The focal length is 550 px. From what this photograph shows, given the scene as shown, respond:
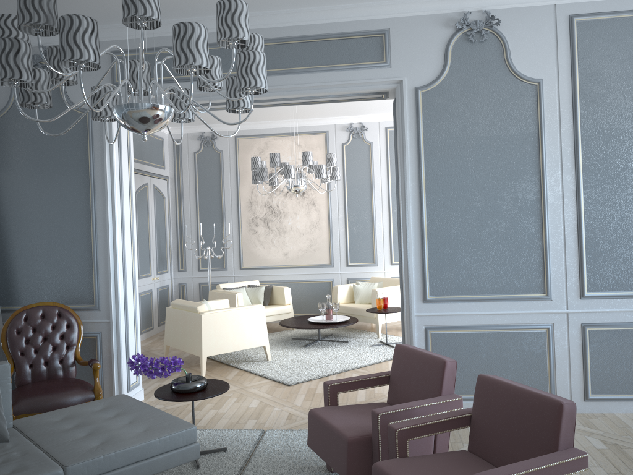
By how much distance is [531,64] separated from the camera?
3.59 metres

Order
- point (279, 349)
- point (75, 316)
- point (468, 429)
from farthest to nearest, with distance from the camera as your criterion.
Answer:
point (279, 349) > point (75, 316) > point (468, 429)

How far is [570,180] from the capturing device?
356 centimetres

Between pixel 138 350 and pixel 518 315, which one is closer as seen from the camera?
pixel 518 315

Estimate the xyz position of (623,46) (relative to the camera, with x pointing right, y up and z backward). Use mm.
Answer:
(1971, 1163, -3520)

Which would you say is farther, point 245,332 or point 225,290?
point 225,290

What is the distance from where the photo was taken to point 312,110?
6848 mm

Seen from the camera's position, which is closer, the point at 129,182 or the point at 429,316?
the point at 429,316

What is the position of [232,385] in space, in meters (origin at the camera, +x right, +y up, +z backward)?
(-0.69, -1.30, -4.51)

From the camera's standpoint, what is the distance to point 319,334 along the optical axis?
612 centimetres

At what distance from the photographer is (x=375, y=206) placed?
24.0ft

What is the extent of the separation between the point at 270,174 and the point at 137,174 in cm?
170

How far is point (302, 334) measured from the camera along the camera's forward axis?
6.50m

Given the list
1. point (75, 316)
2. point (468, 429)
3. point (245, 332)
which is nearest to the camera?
point (468, 429)

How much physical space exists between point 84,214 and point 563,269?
332 centimetres

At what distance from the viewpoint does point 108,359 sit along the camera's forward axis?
3920mm

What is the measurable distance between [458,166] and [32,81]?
261 cm

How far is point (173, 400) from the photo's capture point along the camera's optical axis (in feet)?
9.44

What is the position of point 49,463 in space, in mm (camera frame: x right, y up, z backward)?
(-1063, -937, -2180)

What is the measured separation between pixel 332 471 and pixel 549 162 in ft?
7.65

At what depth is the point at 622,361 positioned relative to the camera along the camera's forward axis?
11.6ft

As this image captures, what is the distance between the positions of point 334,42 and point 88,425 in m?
2.75

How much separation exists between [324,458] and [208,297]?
455 centimetres
